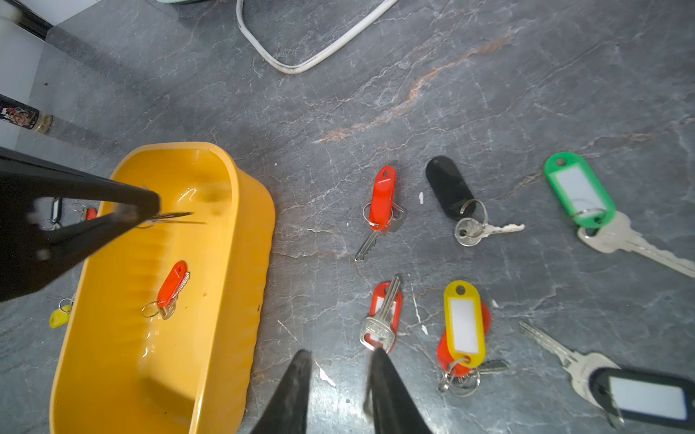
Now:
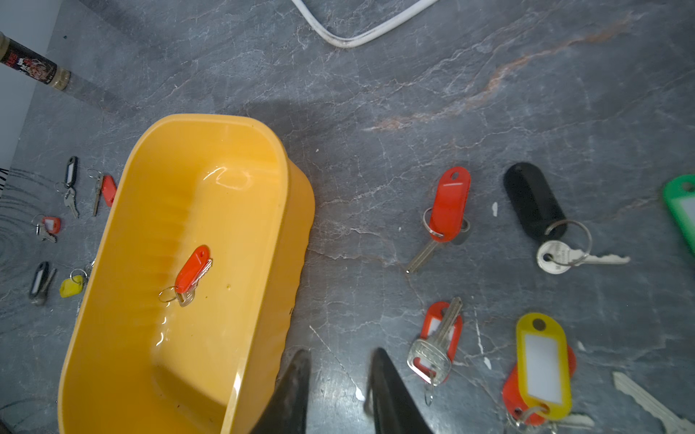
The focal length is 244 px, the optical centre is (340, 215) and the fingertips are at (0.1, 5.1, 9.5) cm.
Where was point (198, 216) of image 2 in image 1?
[175, 234]
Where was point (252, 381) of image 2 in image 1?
[220, 373]
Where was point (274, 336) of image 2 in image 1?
[241, 331]
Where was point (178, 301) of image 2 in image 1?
[161, 315]
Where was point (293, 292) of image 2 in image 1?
[260, 292]
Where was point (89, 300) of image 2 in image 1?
[74, 319]
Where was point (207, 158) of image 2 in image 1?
[178, 182]
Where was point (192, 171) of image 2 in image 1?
[165, 195]
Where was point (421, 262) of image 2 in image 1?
[366, 250]
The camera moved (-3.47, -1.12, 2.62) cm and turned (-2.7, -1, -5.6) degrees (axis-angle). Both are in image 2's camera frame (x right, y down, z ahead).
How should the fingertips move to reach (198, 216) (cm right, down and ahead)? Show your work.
Same point in image 1: (175, 234)
Lens distortion: small
With the camera's turn undone = (175, 234) rotated by (2.7, 1, 5.6) degrees = (181, 207)
Disparity in x = 181 - 198 = -17 px
Pixels from centre = 181 - 340 = -159 px
Depth = (focal length * move right - pixels from centre * move ahead) / disparity = (244 * (-3.47) - (-159) * 2.62) / (-17) = (-846.68 - (-416.58)) / (-17) = -430.1 / (-17) = 25.3 cm
Right of the camera = (x - centre x) * depth / focal length = (198 - 340) * 25.3 / 244 = -14.7 cm
Down from the camera = (y - centre y) * depth / focal length = (216 - 215) * 25.3 / 244 = 0.1 cm
Offset = (right, down, depth) - fingertips = (-14.7, 0.1, 25.3) - (0.1, 5.1, 9.5) = (-14.8, -5.0, 15.8) cm
If I closed now, would that point be between the fingertips? no
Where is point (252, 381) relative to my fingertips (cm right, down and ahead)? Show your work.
Same point in image 1: (220, 373)
Lens distortion: small
With the camera's turn undone = (220, 373) rotated by (2.7, 1, 5.6) degrees = (215, 344)
Disparity in x = 215 - 252 = -37 px
Pixels from centre = 215 - 340 = -125 px
Depth = (focal length * move right - pixels from centre * move ahead) / disparity = (244 * (-3.47) - (-125) * 2.62) / (-37) = (-846.68 - (-327.5)) / (-37) = -519.18 / (-37) = 14.0 cm
Right of the camera: about -5.0 cm
Down from the camera: about 8.9 cm
Offset = (right, down, depth) - fingertips = (-5.0, 8.9, 14.0) - (0.1, 5.1, 9.5) = (-5.1, 3.8, 4.5) cm
If I closed now, would that point be between the fingertips? no
